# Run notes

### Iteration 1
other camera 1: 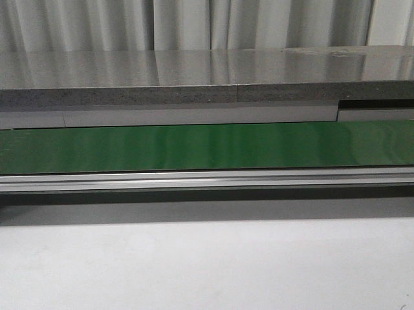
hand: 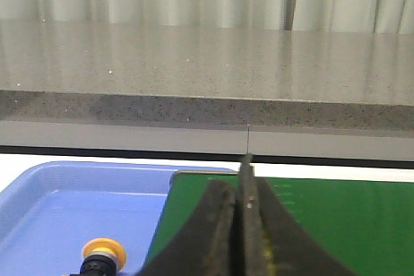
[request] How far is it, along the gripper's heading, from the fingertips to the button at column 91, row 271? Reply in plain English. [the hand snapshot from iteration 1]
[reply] 184 mm ahead.
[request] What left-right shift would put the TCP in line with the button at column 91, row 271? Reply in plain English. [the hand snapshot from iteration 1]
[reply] I'd say 109 mm to the left.

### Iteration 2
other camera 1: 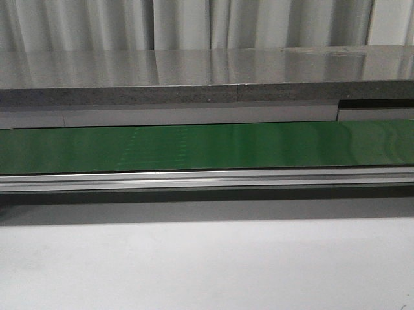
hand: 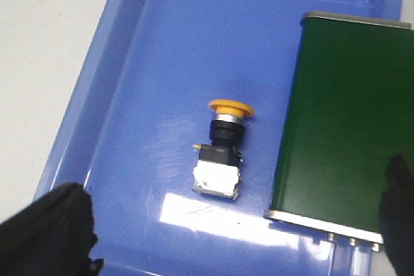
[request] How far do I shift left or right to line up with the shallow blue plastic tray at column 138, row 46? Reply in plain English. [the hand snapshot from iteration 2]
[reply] Close to 88 mm to the left.
